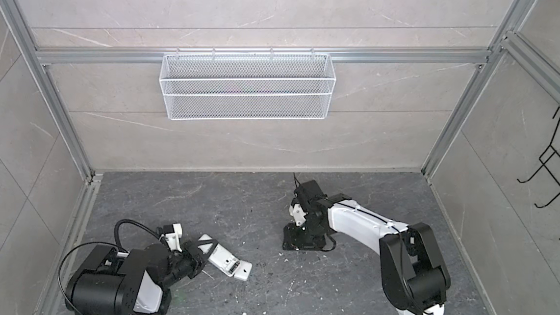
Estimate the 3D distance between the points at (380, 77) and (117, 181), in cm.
88.0
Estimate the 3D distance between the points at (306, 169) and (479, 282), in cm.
61.9
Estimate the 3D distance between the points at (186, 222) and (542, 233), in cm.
90.6
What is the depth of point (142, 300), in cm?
70.0
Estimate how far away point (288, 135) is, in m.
1.160
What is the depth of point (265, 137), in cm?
115.8
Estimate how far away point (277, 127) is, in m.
1.133
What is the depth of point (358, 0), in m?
0.843
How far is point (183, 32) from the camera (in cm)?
89.9
